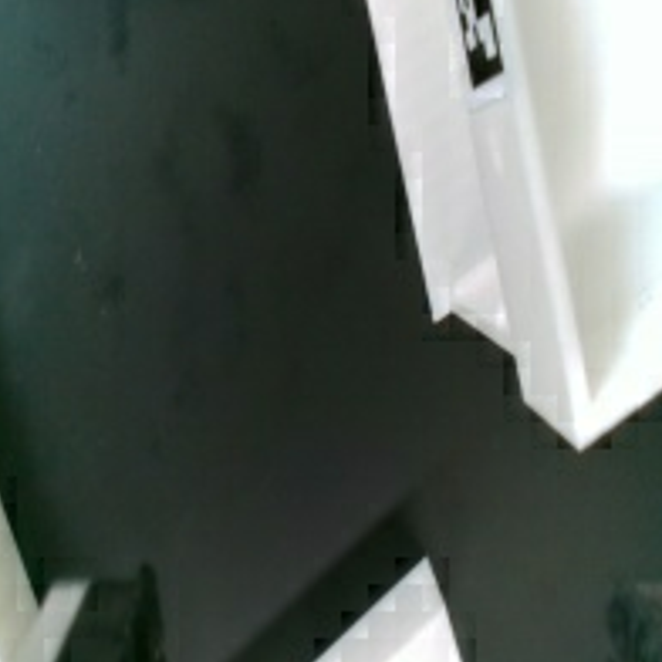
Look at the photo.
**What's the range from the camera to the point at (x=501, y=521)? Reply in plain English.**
It's 24.0 cm away.

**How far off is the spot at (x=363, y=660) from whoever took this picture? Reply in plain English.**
21.9 cm from the camera.

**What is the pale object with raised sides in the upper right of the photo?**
It appears to be a white tray or open container.

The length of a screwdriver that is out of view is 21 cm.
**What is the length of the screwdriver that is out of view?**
The screwdriver is 21 cm long.

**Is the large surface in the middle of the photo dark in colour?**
Yes, it is.

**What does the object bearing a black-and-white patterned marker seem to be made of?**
It seems to be made of smooth plastic.

